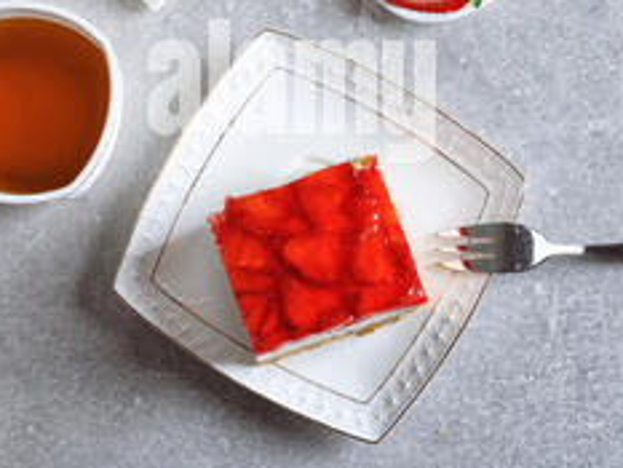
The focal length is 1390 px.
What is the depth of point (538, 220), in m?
0.70
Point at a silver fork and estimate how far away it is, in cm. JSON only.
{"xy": [538, 250], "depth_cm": 67.7}
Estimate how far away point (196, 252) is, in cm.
67.5
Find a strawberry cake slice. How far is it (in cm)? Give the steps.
Location: (316, 260)
Endpoints: (231, 284), (402, 234)
Span in the image = sqrt((402 - 231)^2 + (284 - 234)^2) = 178 px
Physical span: about 8.3 cm
Distance = focal length * physical span / span in the image = 1390 * 8.3 / 178 = 64.8 cm
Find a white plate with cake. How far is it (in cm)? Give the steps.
Location: (314, 236)
Endpoints: (314, 44), (314, 418)
Span in the image = 418 - 44 = 374 px
Physical span: about 18.1 cm
Distance = focal length * physical span / span in the image = 1390 * 18.1 / 374 = 67.3 cm
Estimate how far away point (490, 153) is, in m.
0.67
